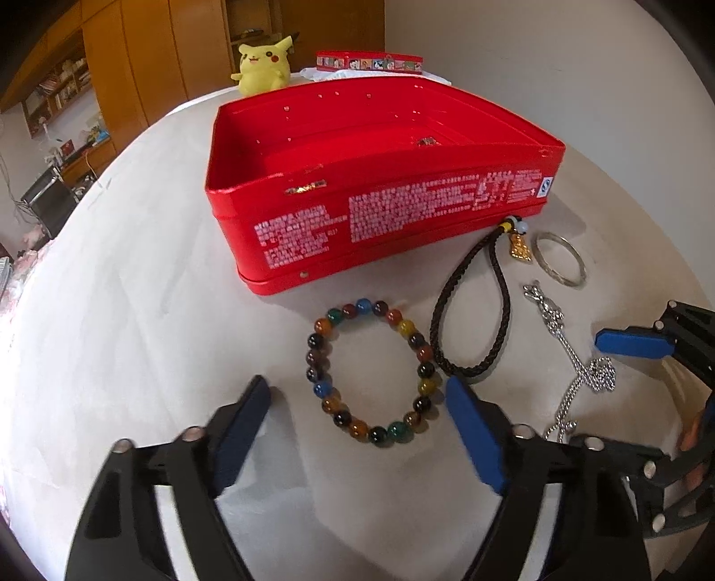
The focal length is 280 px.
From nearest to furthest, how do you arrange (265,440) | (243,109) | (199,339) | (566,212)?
(265,440), (199,339), (566,212), (243,109)

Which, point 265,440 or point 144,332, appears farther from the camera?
point 144,332

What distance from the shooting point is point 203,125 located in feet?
1.212

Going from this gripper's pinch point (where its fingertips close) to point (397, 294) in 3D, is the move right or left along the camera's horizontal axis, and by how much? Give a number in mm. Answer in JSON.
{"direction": "right", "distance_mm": 21}

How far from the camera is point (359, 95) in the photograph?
25.8 cm

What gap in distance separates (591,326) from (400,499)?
0.497 feet

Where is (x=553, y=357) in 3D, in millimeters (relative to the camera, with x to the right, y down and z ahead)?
(104, 28, 117)

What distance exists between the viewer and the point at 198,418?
0.341 ft

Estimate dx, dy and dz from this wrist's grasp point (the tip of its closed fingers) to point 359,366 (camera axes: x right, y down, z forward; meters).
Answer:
(0.001, -0.007, -0.010)

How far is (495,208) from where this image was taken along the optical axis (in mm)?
162

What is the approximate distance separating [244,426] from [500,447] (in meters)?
0.082

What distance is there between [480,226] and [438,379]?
0.114 m

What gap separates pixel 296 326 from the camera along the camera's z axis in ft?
0.436

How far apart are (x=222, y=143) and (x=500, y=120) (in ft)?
0.804

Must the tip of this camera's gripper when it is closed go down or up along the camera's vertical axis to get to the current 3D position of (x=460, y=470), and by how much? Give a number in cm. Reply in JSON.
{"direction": "down", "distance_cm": 3.3}

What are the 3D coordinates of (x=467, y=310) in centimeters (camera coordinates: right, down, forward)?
(5.8, 0.3, 13.6)

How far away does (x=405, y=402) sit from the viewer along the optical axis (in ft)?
0.362

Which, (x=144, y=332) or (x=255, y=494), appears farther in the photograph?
(x=144, y=332)

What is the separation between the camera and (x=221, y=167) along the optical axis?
13.7 cm

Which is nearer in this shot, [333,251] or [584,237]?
[333,251]

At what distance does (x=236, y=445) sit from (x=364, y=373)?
0.064 m

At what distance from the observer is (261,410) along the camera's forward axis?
0.099 meters

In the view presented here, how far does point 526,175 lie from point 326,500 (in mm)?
218

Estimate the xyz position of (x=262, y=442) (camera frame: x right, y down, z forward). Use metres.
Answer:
(-0.040, 0.058, 0.100)

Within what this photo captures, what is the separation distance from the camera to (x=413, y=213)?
0.139 meters

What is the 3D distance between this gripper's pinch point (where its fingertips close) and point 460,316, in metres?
0.060

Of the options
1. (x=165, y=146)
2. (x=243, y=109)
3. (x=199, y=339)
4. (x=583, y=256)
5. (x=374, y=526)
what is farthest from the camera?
(x=165, y=146)
